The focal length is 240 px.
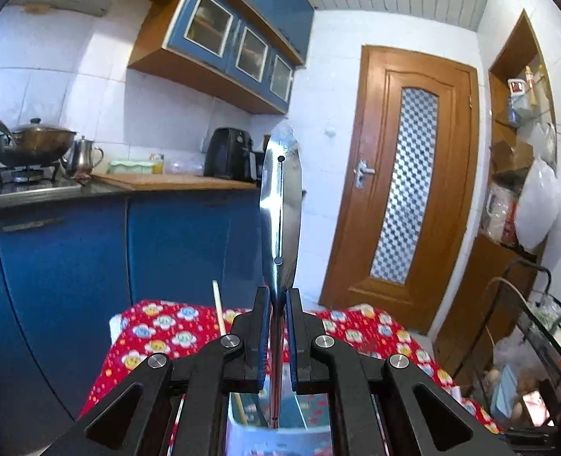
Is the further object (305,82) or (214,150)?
(305,82)

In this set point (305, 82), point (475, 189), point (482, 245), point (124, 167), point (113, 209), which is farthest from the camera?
point (305, 82)

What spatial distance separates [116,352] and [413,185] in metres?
1.576

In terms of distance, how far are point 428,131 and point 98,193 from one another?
1.660 meters

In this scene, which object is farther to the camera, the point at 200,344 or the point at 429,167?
the point at 429,167

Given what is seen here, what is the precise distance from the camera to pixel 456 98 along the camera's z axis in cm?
106.8

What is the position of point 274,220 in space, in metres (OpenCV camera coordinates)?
(-0.003, -0.004, 0.116)

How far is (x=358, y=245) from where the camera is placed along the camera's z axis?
1.498 meters

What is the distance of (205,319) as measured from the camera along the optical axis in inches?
16.36

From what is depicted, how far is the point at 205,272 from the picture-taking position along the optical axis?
3.013 feet

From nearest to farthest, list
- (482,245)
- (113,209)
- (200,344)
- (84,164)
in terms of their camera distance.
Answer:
(200,344) < (113,209) < (84,164) < (482,245)

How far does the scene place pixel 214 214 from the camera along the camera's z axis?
887mm

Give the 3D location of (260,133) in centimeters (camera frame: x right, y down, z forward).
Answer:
(-15.0, -72.0, 172.7)

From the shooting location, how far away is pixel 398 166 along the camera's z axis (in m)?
1.334

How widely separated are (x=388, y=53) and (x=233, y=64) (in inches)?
42.69

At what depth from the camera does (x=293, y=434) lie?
0.434 feet

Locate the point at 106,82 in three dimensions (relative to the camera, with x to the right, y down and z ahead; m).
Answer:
(-0.764, -0.646, 0.690)

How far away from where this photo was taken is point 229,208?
96.6cm

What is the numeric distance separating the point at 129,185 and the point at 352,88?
1.498 meters

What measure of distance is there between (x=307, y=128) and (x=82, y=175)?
140.0cm

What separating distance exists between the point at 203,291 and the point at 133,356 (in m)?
0.678

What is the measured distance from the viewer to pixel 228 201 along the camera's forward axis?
3.111 feet

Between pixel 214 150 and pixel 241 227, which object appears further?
pixel 214 150
